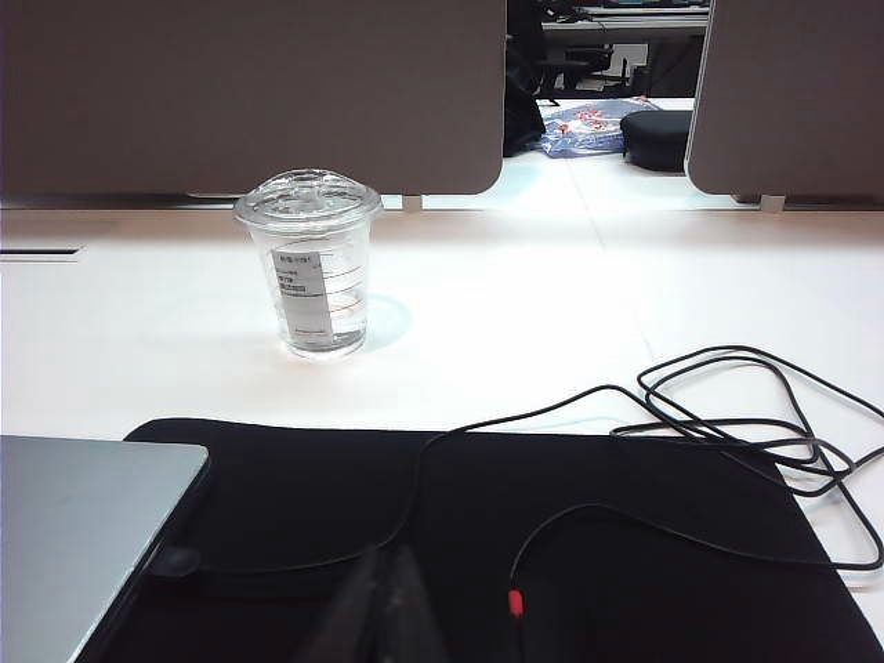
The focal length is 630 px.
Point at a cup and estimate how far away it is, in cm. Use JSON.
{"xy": [305, 217], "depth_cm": 39.6}
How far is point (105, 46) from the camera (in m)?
0.652
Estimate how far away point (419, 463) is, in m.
0.340
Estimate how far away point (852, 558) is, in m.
0.292
